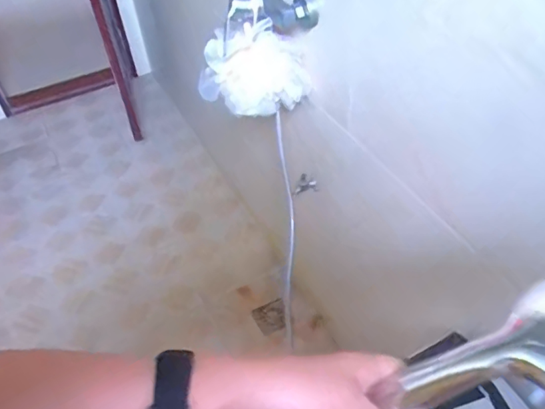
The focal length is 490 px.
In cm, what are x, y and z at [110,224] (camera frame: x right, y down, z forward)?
(-68.2, 8.3, 205.8)

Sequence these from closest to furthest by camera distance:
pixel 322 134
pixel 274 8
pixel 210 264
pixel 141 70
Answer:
pixel 274 8 < pixel 322 134 < pixel 210 264 < pixel 141 70

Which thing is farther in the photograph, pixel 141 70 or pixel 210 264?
pixel 141 70

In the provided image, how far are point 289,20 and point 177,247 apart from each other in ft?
3.835

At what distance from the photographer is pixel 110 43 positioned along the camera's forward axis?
89.83 inches

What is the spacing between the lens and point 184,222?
6.298 feet

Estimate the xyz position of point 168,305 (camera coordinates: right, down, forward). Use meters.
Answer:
(-0.368, 0.359, 1.741)

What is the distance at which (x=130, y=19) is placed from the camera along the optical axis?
100.50 inches

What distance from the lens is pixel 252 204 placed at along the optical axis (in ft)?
6.017

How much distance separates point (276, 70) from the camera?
951 millimetres

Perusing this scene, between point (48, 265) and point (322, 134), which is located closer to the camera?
point (322, 134)

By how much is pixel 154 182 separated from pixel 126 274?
52.1cm

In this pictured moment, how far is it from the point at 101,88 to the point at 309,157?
5.631 ft

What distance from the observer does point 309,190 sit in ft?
3.935

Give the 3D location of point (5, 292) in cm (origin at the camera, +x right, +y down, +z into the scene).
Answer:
(-107.8, 35.6, 197.8)

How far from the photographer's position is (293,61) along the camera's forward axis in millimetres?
949

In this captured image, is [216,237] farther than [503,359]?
Yes

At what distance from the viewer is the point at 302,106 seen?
106.3 centimetres

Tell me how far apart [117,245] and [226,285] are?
544 millimetres

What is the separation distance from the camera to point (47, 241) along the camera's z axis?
1.966m

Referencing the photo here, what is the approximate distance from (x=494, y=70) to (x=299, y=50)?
44.4cm

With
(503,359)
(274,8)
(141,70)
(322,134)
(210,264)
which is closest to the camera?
(503,359)

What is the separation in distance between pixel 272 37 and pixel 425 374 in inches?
28.46
